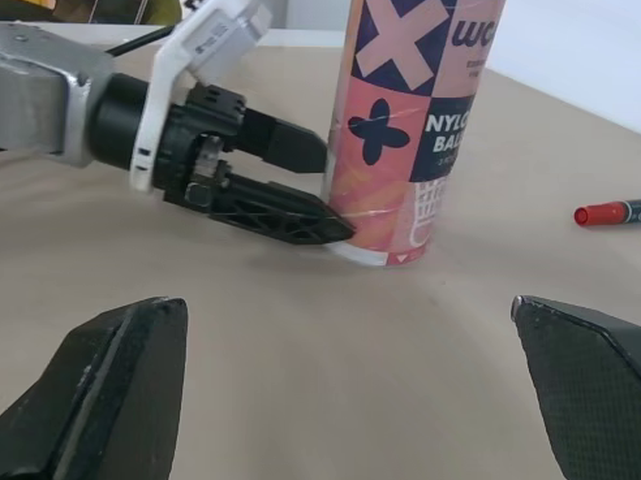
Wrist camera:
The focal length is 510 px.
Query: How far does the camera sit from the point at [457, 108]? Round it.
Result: 24 centimetres
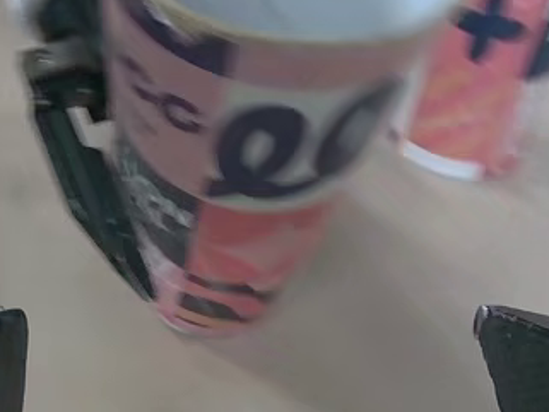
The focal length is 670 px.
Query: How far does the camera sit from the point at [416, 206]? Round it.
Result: 31 centimetres
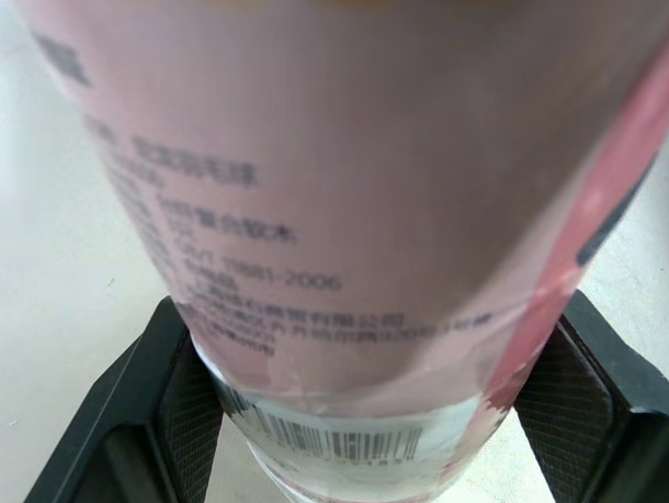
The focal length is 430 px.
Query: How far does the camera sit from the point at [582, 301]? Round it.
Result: 7 centimetres
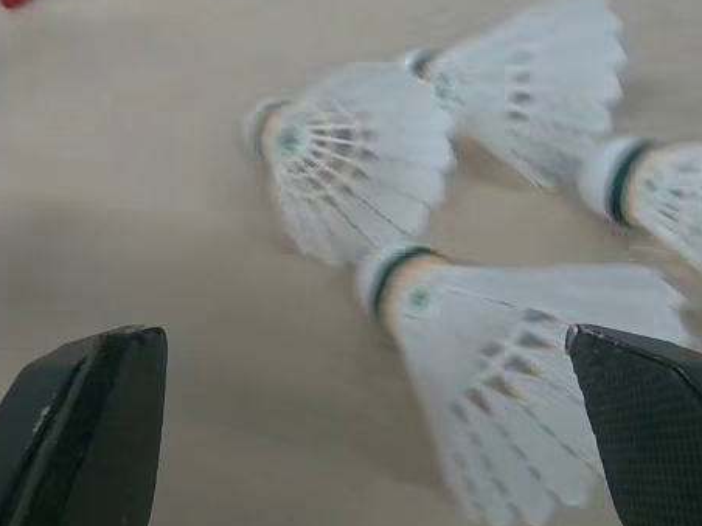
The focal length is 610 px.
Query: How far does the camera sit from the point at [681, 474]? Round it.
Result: 7 centimetres
